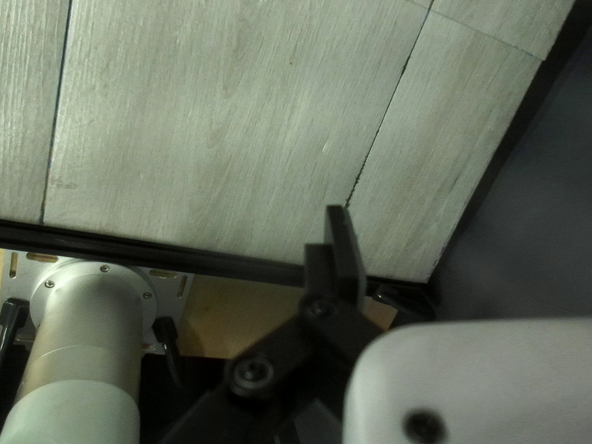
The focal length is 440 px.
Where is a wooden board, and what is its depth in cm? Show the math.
Position in the image: (469, 74)
Opposite edges: (380, 275), (485, 35)
Apparent size = √((485 − 380)² + (275 − 35)²) = 262 px
Real size ≈ 29.4 cm
Distance from the camera = focal length × real size / apparent size = 440 × 29.4 / 262 = 49.4 cm
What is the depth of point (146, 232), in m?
0.457
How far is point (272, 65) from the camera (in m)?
0.409
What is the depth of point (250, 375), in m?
0.096
